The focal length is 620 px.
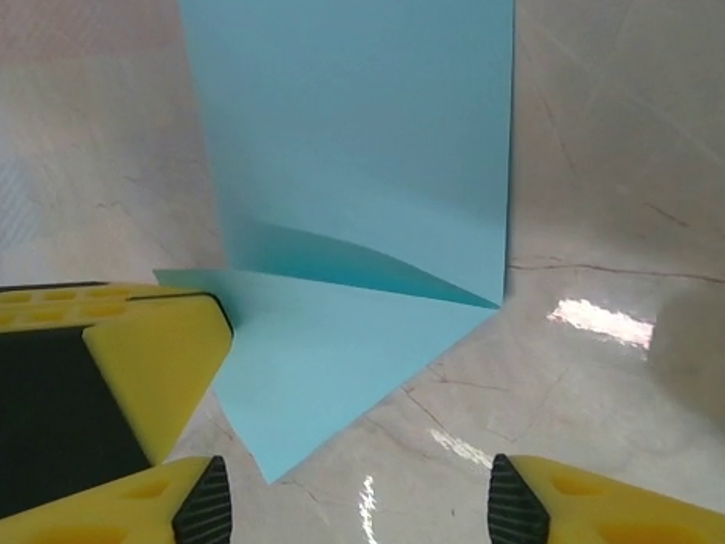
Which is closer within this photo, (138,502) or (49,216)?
(138,502)

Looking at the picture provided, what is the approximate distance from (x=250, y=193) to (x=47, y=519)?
0.111 metres

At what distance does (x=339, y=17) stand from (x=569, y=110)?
0.053 meters

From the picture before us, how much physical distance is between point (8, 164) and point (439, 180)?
0.327 m

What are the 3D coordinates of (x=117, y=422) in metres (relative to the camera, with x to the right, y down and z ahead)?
(-0.053, 0.032, 0.131)

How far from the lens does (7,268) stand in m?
0.454

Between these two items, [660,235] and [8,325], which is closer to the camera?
[660,235]

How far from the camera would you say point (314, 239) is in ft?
0.508

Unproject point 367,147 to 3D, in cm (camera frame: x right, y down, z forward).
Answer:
(0.1, -2.6, 13.0)

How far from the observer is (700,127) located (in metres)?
0.082

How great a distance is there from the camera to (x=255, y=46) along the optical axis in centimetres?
14.6

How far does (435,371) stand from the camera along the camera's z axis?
138 mm

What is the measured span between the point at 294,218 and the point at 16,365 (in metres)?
0.071

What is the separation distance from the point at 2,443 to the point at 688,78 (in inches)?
5.47

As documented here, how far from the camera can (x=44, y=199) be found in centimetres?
32.2

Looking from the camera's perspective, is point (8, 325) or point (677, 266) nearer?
point (677, 266)

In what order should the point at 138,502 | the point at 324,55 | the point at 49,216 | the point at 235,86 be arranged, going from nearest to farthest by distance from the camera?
1. the point at 138,502
2. the point at 324,55
3. the point at 235,86
4. the point at 49,216

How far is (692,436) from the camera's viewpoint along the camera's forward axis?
0.323 ft

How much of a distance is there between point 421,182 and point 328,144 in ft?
0.090

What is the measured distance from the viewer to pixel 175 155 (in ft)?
0.638

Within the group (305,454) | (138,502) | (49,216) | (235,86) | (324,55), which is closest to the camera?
(138,502)

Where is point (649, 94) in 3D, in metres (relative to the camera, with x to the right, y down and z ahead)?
(0.040, -0.025, 0.086)

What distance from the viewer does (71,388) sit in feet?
0.416
